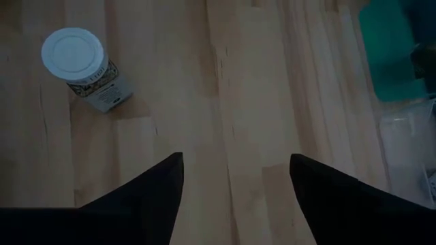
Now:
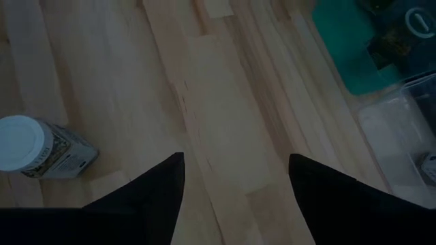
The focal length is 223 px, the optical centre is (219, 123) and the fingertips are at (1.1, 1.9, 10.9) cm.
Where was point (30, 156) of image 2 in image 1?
[88, 71]
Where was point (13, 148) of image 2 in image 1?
[73, 58]
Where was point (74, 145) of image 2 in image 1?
[120, 76]
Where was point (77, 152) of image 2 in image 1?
[118, 85]
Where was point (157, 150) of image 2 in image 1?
[186, 106]
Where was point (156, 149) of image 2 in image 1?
[186, 105]
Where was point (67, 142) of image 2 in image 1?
[116, 70]
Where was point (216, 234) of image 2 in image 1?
[227, 199]
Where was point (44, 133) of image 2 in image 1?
[104, 53]
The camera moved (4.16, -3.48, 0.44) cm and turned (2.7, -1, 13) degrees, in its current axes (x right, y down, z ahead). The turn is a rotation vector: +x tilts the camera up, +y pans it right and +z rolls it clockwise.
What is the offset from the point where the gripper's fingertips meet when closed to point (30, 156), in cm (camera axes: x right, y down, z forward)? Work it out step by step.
Same point in image 1: (88, 71)
Lens distortion: small
Without the rotation = (88, 71) rotated by (-2.7, 1, -13) degrees = (87, 112)
Parallax in x = 87 − 30 = 57 px
Pixels from centre = 87 − 219 = -132 px
Depth = (focal length × move right − pixels from centre × move ahead) / parallax = (223 × 4.16 − (-132) × 0.44) / 57 = (927.68 − (-58.08)) / 57 = 985.76 / 57 = 17.3 cm
Right of the camera = (x − centre x) × depth / focal length = (30 − 219) × 17.3 / 223 = -14.7 cm
Down from the camera = (y − centre y) × depth / focal length = (156 − 123) × 17.3 / 223 = 2.6 cm
From the fingertips = (right, down, depth) − fingertips = (-14.7, 2.6, 17.3) − (1.1, 1.9, 10.9) = (-15.8, 0.7, 6.4) cm
Would the fingertips close on that exact spot? no
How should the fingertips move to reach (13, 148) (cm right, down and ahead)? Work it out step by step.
Same point in image 1: (73, 58)
Lens distortion: small
Without the rotation = (73, 58) rotated by (-2.7, 1, -13) degrees = (70, 103)
Parallax in x = 70 − 13 = 57 px
Pixels from centre = 70 − 219 = -149 px
Depth = (focal length × move right − pixels from centre × move ahead) / parallax = (223 × 4.16 − (-149) × 0.44) / 57 = (927.68 − (-65.56)) / 57 = 993.24 / 57 = 17.4 cm
Right of the camera = (x − centre x) × depth / focal length = (13 − 219) × 17.4 / 223 = -16.1 cm
Down from the camera = (y − centre y) × depth / focal length = (148 − 123) × 17.4 / 223 = 2.0 cm
From the fingertips = (right, down, depth) − fingertips = (-16.1, 2.0, 17.4) − (1.1, 1.9, 10.9) = (-17.2, 0.1, 6.5) cm
Would the fingertips close on that exact spot? no
